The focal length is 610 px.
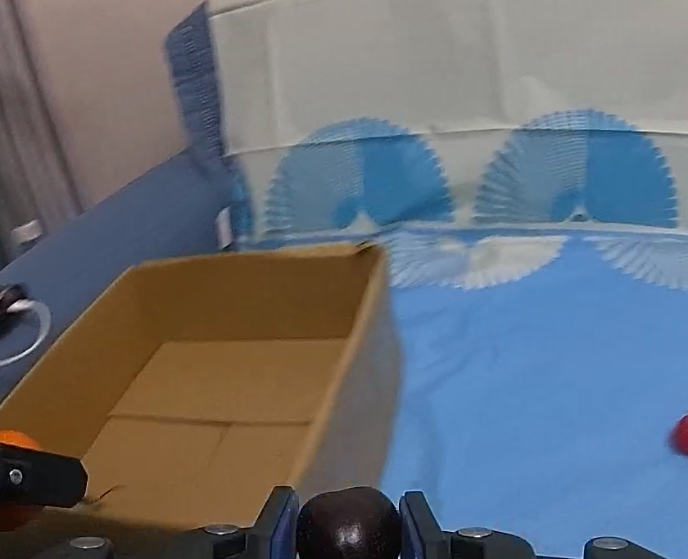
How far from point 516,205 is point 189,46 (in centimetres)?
53.1

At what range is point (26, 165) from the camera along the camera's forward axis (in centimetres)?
108.9

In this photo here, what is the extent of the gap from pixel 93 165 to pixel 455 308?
0.905 m

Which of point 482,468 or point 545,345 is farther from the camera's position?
point 545,345

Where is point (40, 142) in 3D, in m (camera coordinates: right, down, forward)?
(-0.614, -0.295, 1.128)

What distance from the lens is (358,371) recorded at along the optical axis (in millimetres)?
435

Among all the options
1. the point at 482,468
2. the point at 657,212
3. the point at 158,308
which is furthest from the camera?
the point at 657,212

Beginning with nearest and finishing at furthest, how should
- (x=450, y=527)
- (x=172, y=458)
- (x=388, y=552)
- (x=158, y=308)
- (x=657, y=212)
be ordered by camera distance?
(x=388, y=552)
(x=450, y=527)
(x=172, y=458)
(x=158, y=308)
(x=657, y=212)

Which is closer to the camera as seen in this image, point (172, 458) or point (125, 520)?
point (125, 520)

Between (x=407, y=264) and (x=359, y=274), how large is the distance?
21.6 centimetres

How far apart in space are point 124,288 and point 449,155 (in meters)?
0.444

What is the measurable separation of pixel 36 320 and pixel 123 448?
0.495 feet

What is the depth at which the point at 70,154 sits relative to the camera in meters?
1.218

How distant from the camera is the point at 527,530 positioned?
0.398 m

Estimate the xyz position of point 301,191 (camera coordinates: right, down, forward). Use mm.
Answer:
(-61, -126, 872)

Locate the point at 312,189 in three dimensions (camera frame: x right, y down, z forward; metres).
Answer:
(-0.045, -0.128, 0.866)

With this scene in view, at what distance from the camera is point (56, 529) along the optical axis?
0.331 m

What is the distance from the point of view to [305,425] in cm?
51.8

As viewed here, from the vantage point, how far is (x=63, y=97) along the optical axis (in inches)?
46.35

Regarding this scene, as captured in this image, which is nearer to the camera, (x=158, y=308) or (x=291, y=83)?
(x=158, y=308)

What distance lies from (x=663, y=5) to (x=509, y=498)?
0.638 m

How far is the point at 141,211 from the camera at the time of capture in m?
0.776

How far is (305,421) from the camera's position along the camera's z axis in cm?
52.1
